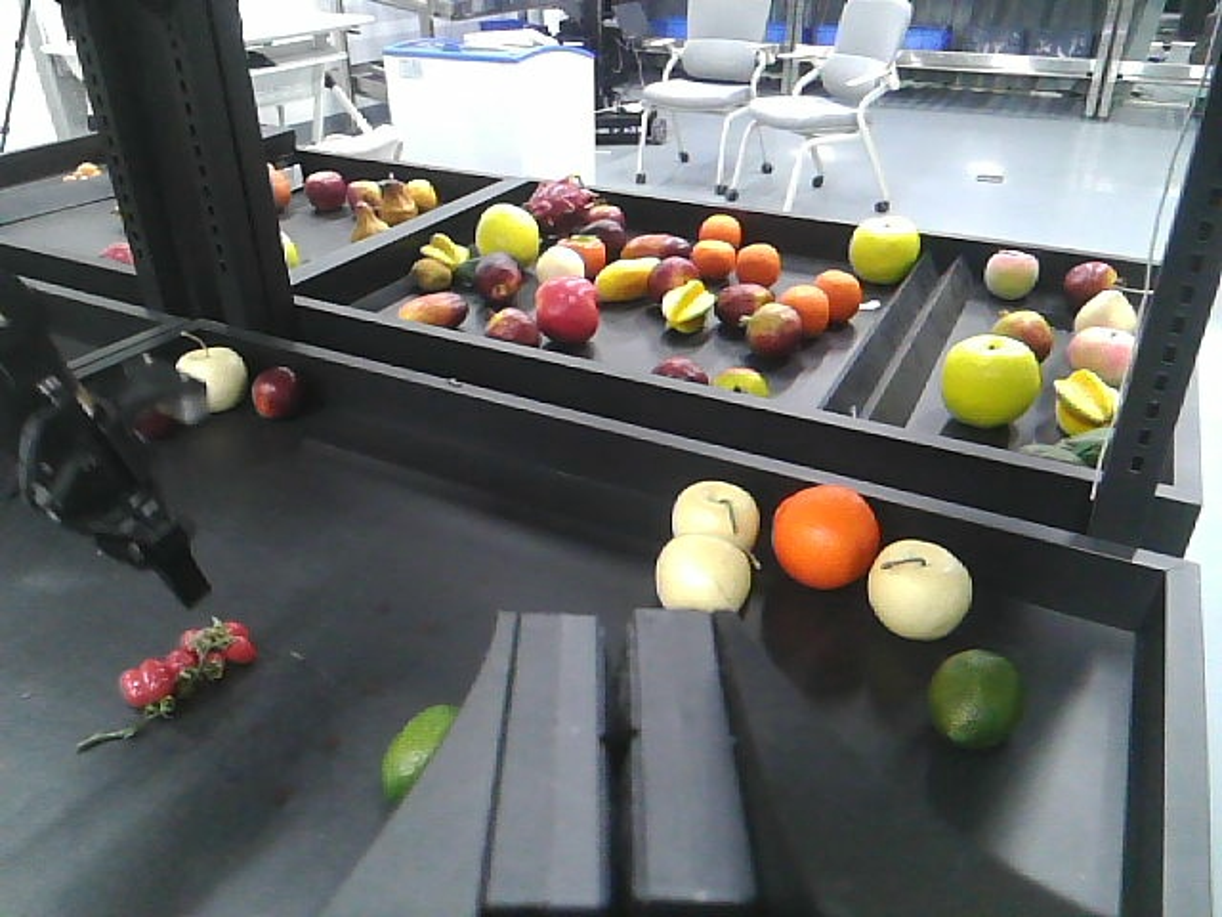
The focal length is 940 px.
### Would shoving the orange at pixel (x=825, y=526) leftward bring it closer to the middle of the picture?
yes

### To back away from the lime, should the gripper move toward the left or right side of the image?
left

